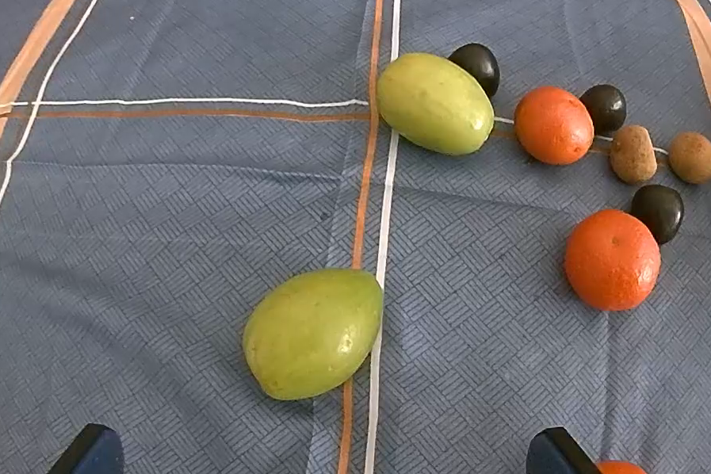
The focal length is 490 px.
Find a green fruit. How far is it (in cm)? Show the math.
Position in the image: (310, 334)
Opposite edges: (248, 365), (381, 298)
Size in the image = sqrt((381 - 248)^2 + (365 - 298)^2) = 149 px
True size ≈ 4.9 cm
Distance = focal length * true size / size in the image = 490 * 4.9 / 149 = 16.1 cm
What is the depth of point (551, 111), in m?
0.174
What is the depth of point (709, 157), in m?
0.168
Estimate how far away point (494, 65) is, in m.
0.191
